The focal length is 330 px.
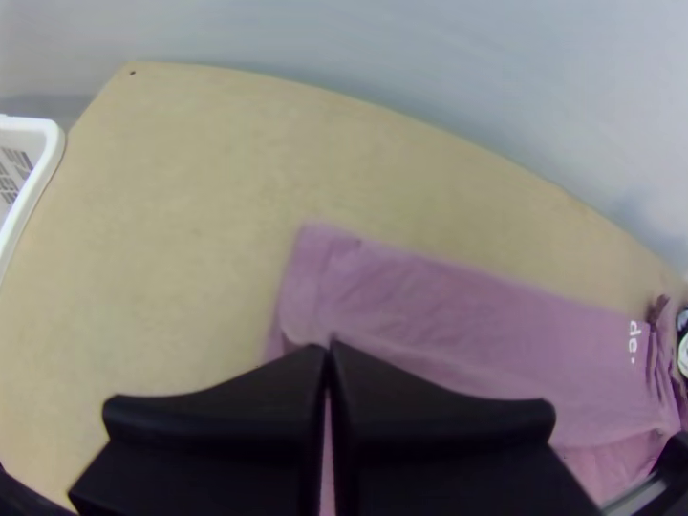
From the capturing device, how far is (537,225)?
0.321m

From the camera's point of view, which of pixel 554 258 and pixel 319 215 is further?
pixel 554 258

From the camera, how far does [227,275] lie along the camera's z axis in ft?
0.716

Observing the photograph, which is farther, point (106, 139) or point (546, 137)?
point (546, 137)

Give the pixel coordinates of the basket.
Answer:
[6,244]

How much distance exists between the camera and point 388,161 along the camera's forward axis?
295 millimetres

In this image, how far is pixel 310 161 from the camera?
0.272 meters

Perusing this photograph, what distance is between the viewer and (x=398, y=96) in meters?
0.328

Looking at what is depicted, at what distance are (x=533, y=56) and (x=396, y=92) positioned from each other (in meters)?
0.160

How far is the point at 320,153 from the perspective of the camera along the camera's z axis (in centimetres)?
27.9

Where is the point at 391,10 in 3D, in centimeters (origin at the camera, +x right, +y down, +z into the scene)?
(4.7, -22.9, 24.1)

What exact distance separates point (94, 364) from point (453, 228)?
0.308 meters

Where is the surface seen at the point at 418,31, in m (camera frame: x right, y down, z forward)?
(0.074, -0.217, 0.256)

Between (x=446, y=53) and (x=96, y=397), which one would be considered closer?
(x=96, y=397)

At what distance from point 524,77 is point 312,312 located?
320 millimetres

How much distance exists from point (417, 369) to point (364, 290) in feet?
0.229

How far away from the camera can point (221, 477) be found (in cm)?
3.4

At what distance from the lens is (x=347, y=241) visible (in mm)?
251
